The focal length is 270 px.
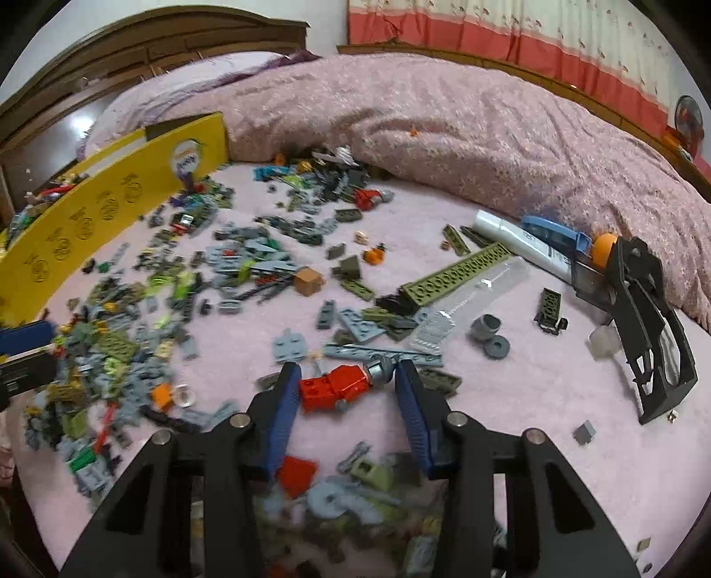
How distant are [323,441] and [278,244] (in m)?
0.14

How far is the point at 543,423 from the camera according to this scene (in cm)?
10.0

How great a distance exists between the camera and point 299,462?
9.1 cm

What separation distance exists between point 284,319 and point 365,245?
8.8cm

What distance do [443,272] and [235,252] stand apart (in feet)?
0.49

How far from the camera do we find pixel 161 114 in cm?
41.6

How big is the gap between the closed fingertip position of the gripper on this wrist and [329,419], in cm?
2.6

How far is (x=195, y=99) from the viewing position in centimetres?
40.4

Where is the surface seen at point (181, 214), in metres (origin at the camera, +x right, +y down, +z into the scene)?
(-0.176, -0.087, 0.241)

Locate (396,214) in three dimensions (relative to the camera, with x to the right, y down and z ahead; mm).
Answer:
(44, -75, 236)

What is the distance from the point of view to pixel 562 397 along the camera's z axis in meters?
0.11

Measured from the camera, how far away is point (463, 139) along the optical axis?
0.23m

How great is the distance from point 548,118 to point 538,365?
1.196 ft

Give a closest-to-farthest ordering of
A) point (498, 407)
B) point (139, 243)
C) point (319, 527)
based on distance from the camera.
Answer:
point (319, 527) < point (498, 407) < point (139, 243)

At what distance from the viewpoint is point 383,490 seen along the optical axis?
0.09 metres

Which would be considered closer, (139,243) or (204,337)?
(204,337)

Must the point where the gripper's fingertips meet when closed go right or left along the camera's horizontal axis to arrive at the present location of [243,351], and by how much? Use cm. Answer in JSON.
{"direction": "left", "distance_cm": 5.7}

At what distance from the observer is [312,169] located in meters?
0.30

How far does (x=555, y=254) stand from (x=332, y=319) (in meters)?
0.20

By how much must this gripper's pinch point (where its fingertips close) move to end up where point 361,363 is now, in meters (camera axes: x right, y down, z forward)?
(0.005, -0.003, 0.004)

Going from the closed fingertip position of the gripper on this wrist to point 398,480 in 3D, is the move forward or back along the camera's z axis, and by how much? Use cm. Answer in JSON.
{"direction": "back", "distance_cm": 4.1}

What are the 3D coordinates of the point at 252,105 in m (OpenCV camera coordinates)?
(-0.150, -0.302, 0.333)

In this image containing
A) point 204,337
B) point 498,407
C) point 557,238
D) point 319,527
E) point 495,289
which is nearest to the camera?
point 319,527

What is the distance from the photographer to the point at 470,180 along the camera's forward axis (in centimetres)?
23.2

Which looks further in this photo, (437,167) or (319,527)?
(437,167)

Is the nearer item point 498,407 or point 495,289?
point 498,407

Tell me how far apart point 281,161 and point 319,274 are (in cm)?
23.8
